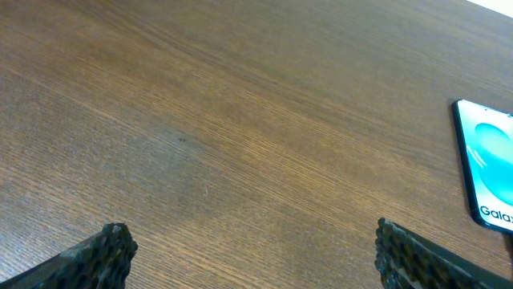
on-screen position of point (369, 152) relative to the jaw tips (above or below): Above
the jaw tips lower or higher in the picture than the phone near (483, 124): Lower
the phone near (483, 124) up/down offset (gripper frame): Down 1.4 inches
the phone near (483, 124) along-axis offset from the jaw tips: 8.0 inches
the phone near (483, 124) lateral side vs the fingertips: Right
